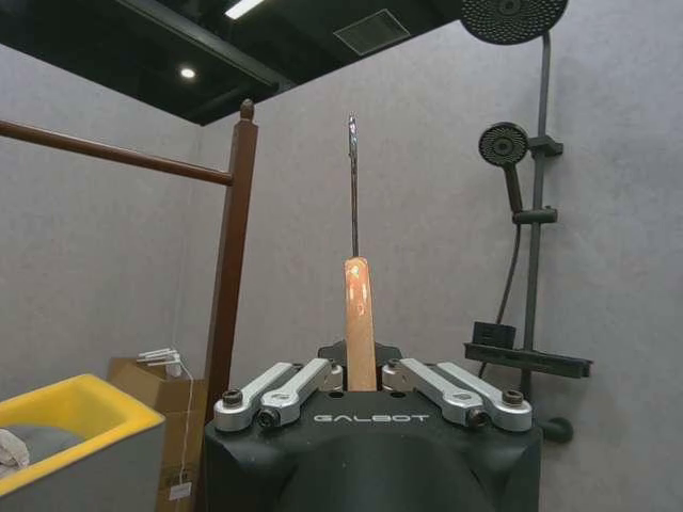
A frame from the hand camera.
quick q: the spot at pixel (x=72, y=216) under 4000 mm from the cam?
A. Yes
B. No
A
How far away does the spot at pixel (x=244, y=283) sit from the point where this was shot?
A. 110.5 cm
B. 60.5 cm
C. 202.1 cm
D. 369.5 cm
C
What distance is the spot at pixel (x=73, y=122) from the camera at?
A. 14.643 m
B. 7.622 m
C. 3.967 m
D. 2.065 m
D
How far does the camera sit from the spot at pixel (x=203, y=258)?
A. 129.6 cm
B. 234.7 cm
B
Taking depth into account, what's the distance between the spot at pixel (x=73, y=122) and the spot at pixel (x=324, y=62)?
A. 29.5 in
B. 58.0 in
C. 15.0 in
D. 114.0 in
D
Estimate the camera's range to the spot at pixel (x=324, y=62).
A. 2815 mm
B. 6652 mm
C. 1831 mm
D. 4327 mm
D
